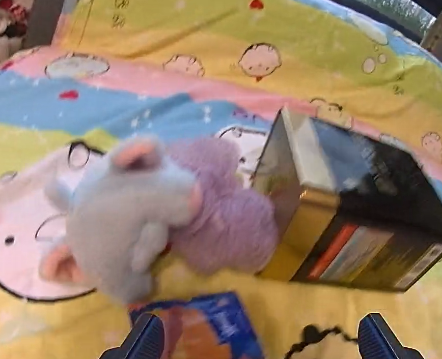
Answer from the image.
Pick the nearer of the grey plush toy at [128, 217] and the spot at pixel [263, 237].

Should be the grey plush toy at [128, 217].

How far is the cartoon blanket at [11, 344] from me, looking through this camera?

About 14.2 cm.

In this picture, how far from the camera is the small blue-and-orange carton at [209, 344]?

The small blue-and-orange carton at [209, 344] sits about 15.6 cm away.

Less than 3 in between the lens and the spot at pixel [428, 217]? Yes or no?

No.

